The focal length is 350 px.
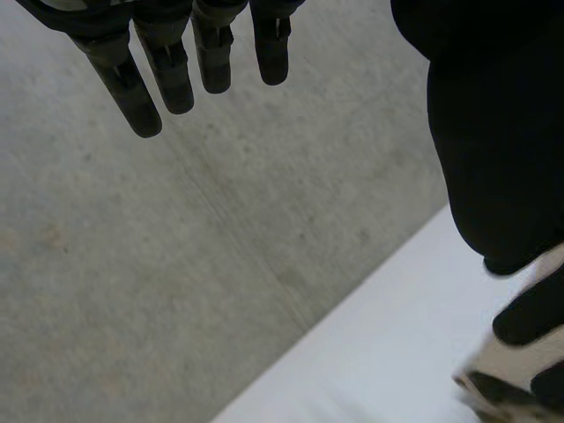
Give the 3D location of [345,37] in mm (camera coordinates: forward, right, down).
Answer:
(783, 141, -403)

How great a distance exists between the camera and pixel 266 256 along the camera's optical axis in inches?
25.90

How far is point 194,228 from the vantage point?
24.61 inches

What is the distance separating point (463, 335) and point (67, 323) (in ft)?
1.863

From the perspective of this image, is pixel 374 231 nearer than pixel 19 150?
No

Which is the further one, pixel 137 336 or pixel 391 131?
pixel 391 131

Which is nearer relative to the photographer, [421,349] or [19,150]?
[421,349]

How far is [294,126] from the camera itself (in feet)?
2.340

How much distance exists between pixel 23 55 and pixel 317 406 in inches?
28.14

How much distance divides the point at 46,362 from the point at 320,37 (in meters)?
0.801

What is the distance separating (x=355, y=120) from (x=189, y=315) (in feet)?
1.728

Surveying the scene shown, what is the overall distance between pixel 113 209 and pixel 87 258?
9.0 centimetres

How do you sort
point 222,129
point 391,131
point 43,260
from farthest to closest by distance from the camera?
point 391,131 → point 222,129 → point 43,260

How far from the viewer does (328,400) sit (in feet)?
1.410

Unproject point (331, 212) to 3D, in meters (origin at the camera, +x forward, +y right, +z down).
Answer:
(0.712, 0.100, -0.003)

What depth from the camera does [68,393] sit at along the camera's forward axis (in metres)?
0.533

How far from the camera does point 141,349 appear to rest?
572 millimetres

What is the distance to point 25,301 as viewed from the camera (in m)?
0.532

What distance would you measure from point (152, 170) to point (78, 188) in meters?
0.122

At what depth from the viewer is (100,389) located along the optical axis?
54.6 centimetres

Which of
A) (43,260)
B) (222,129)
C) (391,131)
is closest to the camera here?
(43,260)

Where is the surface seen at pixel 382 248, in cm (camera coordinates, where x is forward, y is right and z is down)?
(73.7, 21.3, 7.2)

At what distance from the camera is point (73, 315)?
21.60 inches
